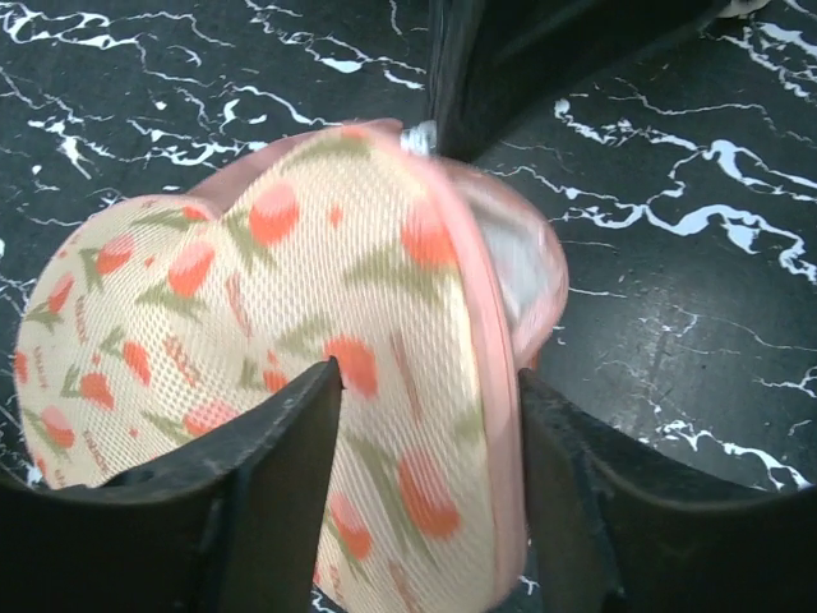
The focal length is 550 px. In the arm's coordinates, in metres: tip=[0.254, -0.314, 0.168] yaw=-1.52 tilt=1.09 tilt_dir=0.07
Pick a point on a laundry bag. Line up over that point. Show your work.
Laundry bag: at (284, 294)
Where the gripper would land: (423, 381)
Gap right in the picture ≈ -0.044 m
Gap up in the picture ≈ 0.028 m
Picture right, in the arm's axes = (cos(yaw), sin(yaw)) = (cos(-1.52), sin(-1.52)) = (0.051, -0.999)
Picture up, in the arm's axes = (-sin(yaw), cos(yaw)) = (0.999, 0.051)
Move = gap right × picture right + gap up × picture up = -0.044 × (0.051, -0.999) + 0.028 × (0.999, 0.051) = (0.026, 0.045) m
Target = tip + move = (0.254, -0.314) + (0.026, 0.045) = (0.280, -0.269) m
Length of the move = √(0.026² + 0.045²) = 0.052 m
Lined up before moving (within 0.02 m)? 0.052 ≥ 0.02, so no
